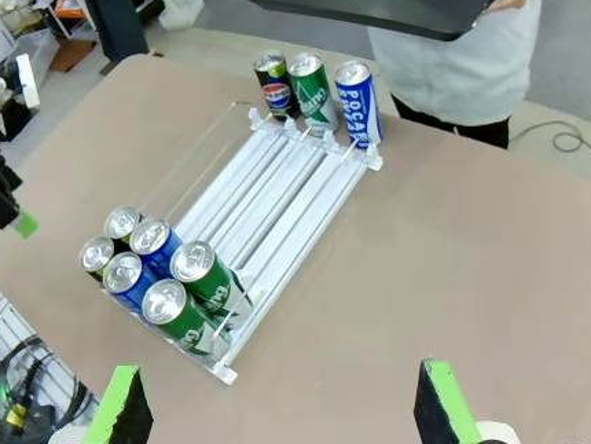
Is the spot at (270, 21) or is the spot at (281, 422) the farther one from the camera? The spot at (270, 21).
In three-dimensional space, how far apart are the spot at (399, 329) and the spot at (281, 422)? 17.6 cm.
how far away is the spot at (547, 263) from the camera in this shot 56.2 cm.
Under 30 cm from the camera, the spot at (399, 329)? No.
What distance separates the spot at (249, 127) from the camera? 83.3 cm.
